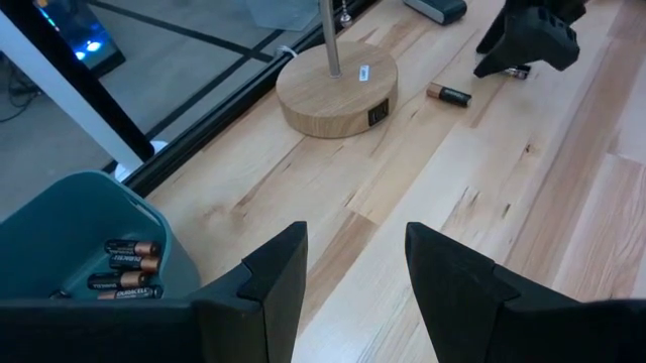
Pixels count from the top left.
**Question:** What's the horizontal direction, as seen in this image, that the teal bin at pixel 88,211 should be moved to line up with the gripper?
**Answer:** right

**Question:** Could you check whether the gripper is right or left of the dark battery at pixel 124,262 in this image?
**Answer:** right

**Question:** In which vertical direction, as seen in the image, should the gripper move to get farther from the dark battery at pixel 124,262?
**Answer:** up

